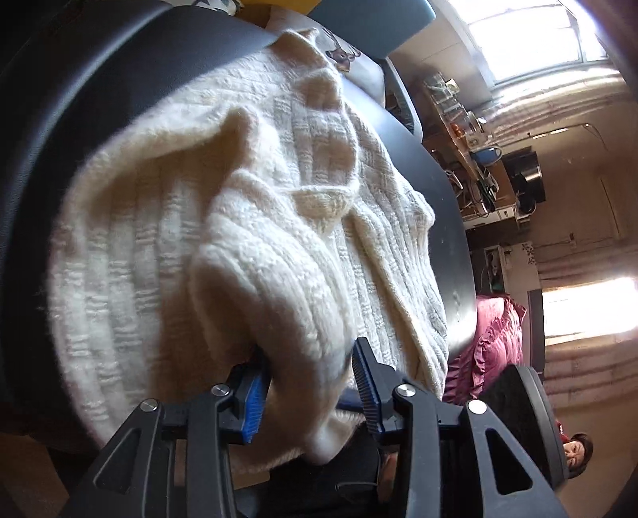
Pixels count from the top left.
[request] Please verify whether the lens is less than 200 millimeters from the spot at pixel (118, 309).
[reply] Yes
[request] between the spot at pixel (389, 265) and the spot at pixel (488, 226) which is further from camera
[reply] spot at pixel (488, 226)
[request] the camera and the spot at pixel (190, 352) more than 60 millimeters apart?
[reply] Yes
[request] What's the spatial distance between the spot at pixel (158, 215) and the spot at pixel (213, 154) (mm)? Digits only.
[reply] 56
[request] Taking depth into account, what's the distance between the spot at pixel (300, 133) and the spot at pixel (488, 226) (mm)? Digits only.
[reply] 3066
